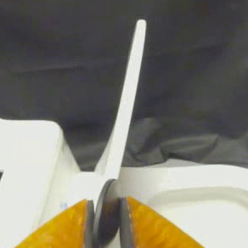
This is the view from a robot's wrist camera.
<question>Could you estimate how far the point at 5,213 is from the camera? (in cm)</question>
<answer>~36.4 centimeters</answer>
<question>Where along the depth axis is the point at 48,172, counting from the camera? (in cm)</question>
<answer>~45.1 centimeters</answer>
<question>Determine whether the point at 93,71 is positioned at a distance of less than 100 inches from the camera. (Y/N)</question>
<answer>Y</answer>
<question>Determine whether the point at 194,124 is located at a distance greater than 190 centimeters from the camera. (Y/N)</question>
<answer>N</answer>
